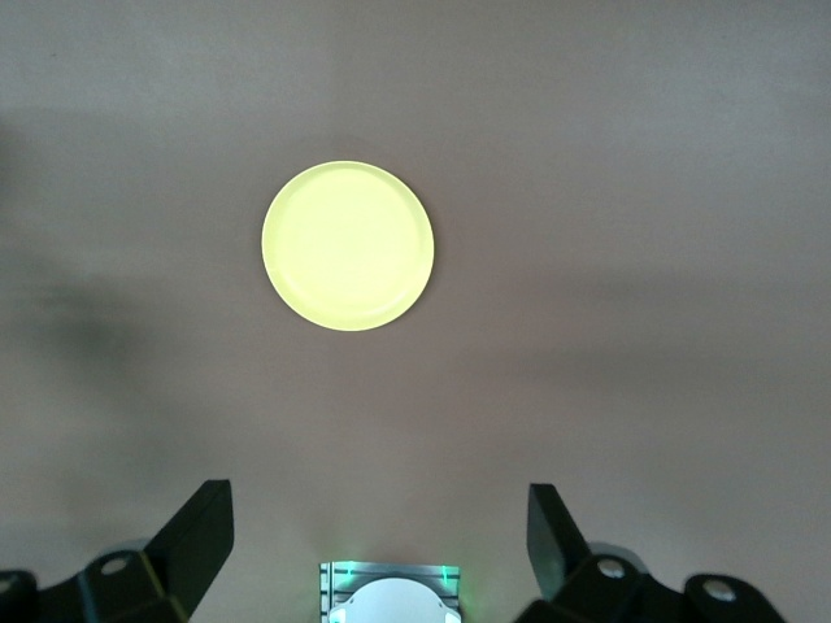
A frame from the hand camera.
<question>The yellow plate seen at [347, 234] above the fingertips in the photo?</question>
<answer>Yes</answer>
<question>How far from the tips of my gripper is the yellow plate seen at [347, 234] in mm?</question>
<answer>Roughly 416mm</answer>
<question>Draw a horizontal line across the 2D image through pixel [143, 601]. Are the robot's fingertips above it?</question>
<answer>Yes</answer>
